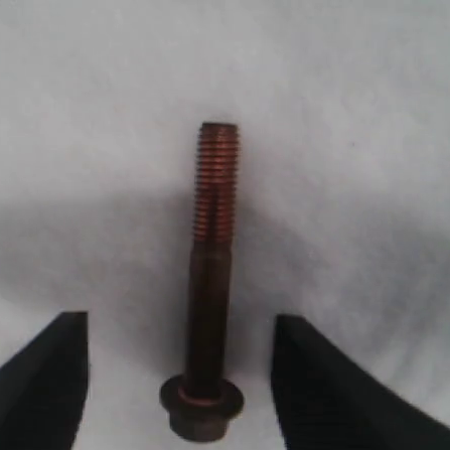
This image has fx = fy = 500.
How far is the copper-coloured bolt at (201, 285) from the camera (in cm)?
11.1
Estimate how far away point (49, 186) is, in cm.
12.5
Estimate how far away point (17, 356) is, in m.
0.10
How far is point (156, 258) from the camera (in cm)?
12.2
